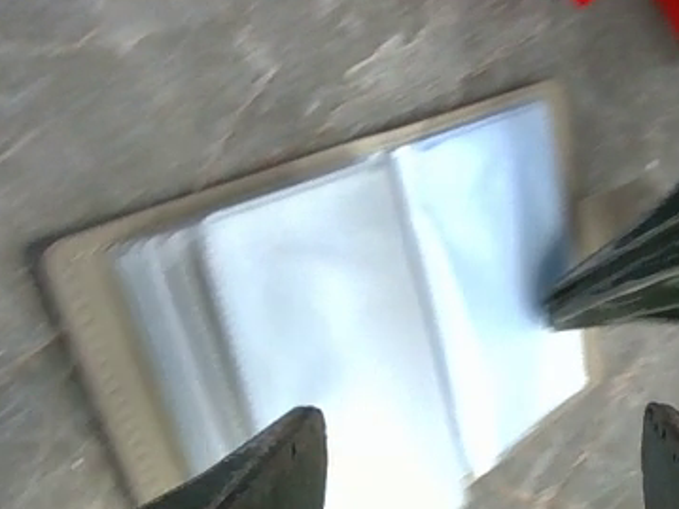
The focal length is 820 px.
**Question:** Which of pixel column 210, row 176 and pixel column 524, row 398 is the camera farther from?
**Answer:** pixel column 524, row 398

**Question:** How far off is pixel column 426, row 108 from whoever took this picture?
**Answer:** 22.3 cm

**Question:** From the camera, how far is pixel column 69, row 375?
**Answer:** 16.9 cm

**Question:** Could you estimate how far pixel column 61, row 377 is from the camera?
**Answer:** 16.8 cm

**Question:** Distance of pixel column 165, row 320 from the lens?
**Answer:** 18.0 cm

**Question:** In this picture, how far from the camera is pixel column 148, row 377?
**Answer:** 17.8 cm

